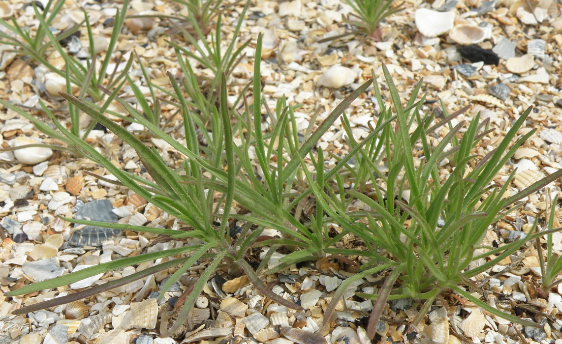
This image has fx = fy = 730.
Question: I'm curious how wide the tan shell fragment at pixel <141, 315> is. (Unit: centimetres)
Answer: 2.1cm

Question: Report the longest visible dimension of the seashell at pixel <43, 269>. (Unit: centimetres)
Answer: 2.4cm

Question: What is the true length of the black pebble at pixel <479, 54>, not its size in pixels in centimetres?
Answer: 3.0cm

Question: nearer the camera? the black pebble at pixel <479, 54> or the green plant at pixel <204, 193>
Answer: the green plant

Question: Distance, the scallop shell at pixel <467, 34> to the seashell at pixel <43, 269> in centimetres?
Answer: 33.6cm

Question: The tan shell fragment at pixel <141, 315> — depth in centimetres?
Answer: 37.4cm

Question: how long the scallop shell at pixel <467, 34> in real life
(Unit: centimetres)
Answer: 2.7cm

